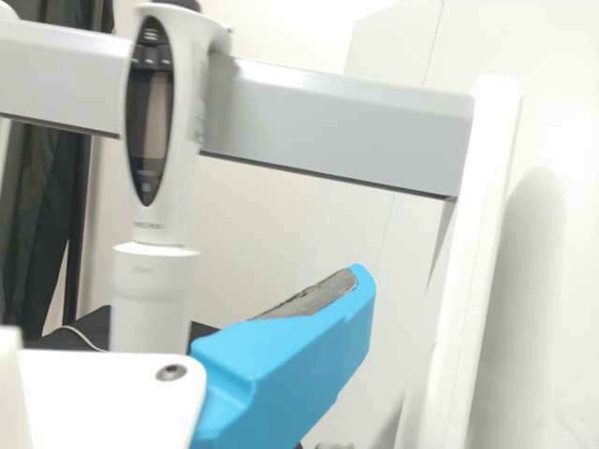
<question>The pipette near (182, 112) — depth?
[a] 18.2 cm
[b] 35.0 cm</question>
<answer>[a] 18.2 cm</answer>
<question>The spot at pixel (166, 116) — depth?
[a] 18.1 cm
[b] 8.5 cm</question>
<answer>[a] 18.1 cm</answer>
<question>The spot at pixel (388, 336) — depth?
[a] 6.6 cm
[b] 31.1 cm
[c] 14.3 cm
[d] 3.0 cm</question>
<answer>[b] 31.1 cm</answer>
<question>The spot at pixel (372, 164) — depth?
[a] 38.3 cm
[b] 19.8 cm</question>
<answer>[b] 19.8 cm</answer>
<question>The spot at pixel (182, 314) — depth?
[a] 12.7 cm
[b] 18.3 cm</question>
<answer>[b] 18.3 cm</answer>
